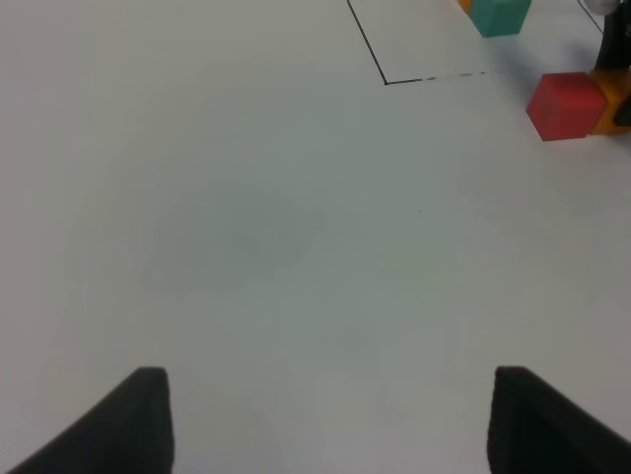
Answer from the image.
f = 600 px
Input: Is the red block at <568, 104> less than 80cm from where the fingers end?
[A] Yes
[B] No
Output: [A]
